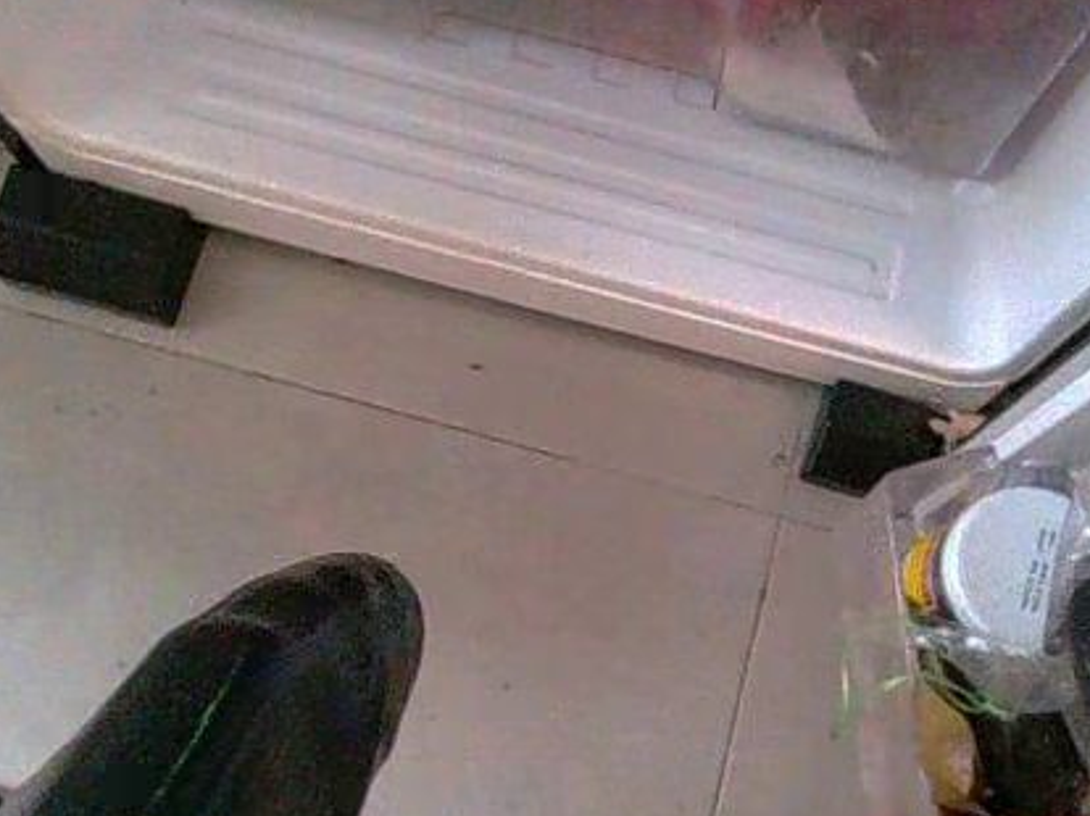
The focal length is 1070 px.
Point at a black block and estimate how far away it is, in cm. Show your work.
Position in the image: (69, 235)
Edges: (79, 299), (109, 190)
Size in pixels = sqrt((109 - 79)^2 + (299 - 190)^2) = 113 px
Real size: about 7.0 cm
Distance = focal length * real size / size in pixels = 1070 * 7.0 / 113 = 66.3 cm
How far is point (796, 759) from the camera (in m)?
0.656
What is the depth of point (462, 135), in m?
0.624
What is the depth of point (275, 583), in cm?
8.7
